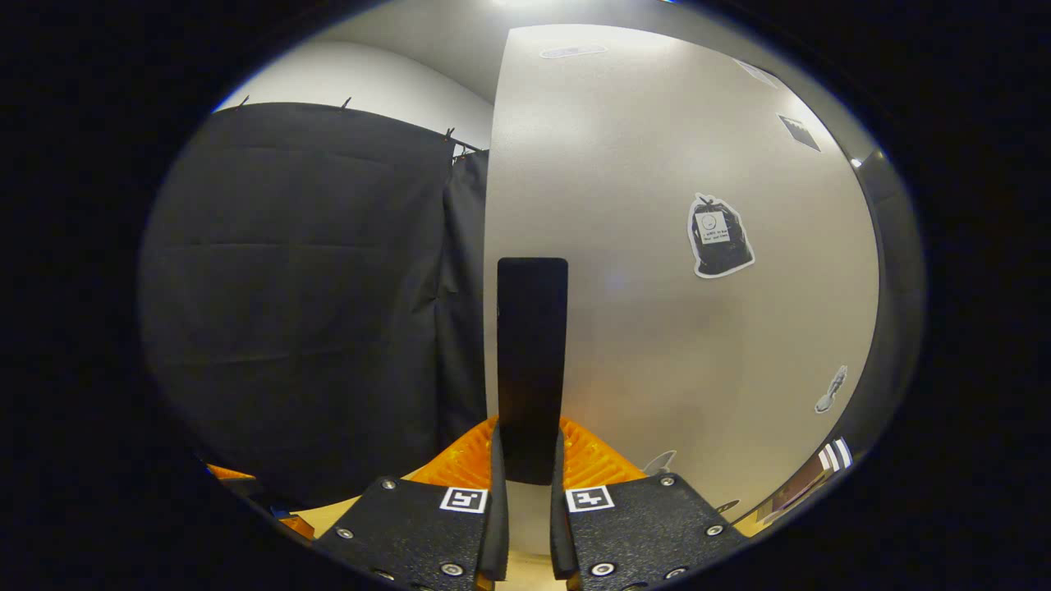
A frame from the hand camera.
The distance from the camera to the black vertical handle at pixel x=530, y=277 is 0.111 m.
A grasp on the black vertical handle at pixel x=530, y=277 requires a jaw opening of about 0.029 m.
